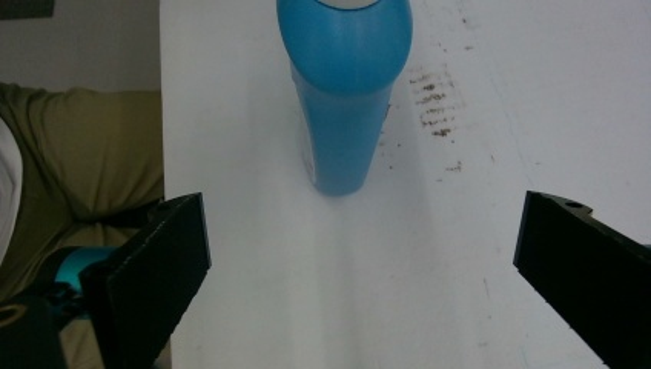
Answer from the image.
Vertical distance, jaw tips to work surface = 6.0 inches.
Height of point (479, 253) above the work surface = 0.0 inches.
